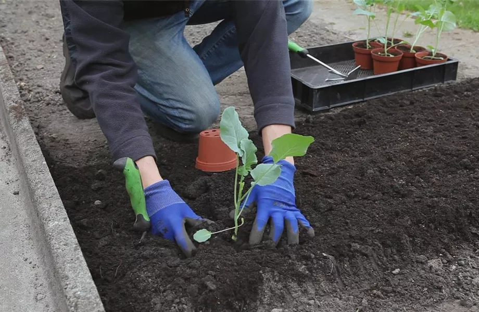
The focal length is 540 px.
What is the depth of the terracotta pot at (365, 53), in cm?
331.4
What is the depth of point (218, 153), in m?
2.191
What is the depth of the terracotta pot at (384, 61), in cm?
312.9
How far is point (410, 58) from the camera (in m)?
3.227
